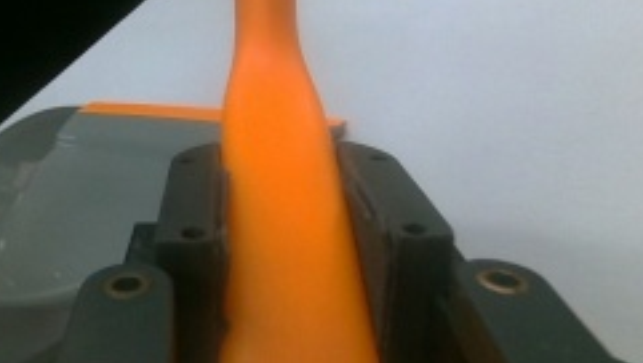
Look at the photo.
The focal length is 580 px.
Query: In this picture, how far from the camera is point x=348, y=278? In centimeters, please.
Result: 8.4 cm
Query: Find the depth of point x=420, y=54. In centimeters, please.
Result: 28.9 cm
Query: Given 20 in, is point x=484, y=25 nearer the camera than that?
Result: Yes
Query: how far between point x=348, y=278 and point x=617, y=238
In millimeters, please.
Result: 130 mm
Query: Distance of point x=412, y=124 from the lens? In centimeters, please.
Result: 25.0 cm
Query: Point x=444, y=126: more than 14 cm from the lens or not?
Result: Yes
